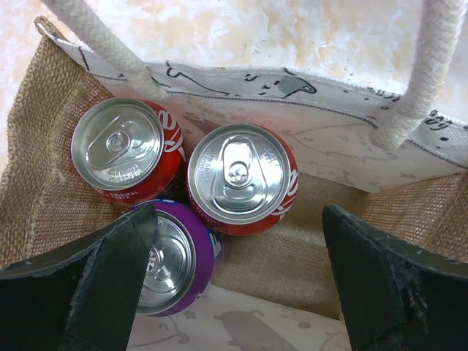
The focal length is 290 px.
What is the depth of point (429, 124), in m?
0.112
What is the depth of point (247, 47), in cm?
28.6
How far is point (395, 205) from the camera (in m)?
0.178
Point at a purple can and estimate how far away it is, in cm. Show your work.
Pixel: (186, 250)
Edges: (176, 202), (181, 310)
Span in the image = sqrt((181 - 176)^2 + (310 - 202)^2) = 108 px
Real span: about 5.8 cm
Distance = focal length * real span / span in the image = 290 * 5.8 / 108 = 15.6 cm
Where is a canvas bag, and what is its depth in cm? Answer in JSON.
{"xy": [49, 212], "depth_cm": 15.4}
